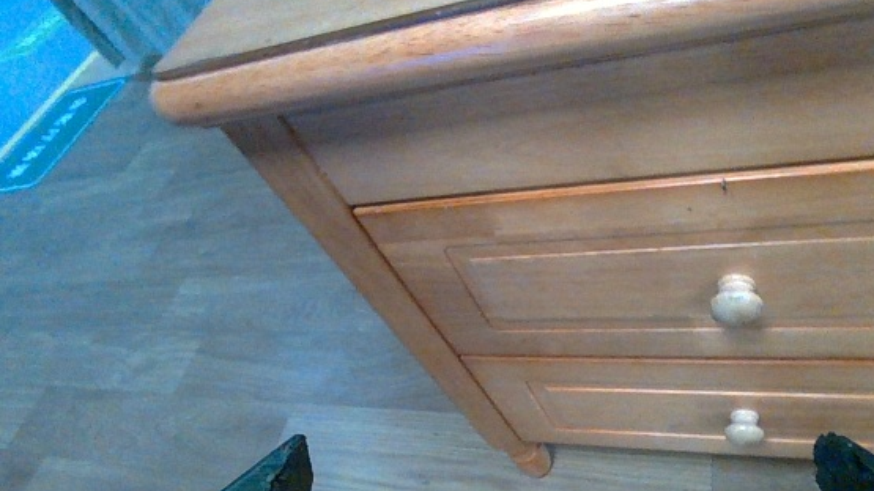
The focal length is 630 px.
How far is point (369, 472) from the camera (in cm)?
72.2
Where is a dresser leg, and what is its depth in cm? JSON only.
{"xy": [533, 460], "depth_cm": 61.7}
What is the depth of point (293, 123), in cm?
28.5
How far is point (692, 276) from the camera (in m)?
0.31
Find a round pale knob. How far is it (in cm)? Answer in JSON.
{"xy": [736, 307], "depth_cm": 29.9}
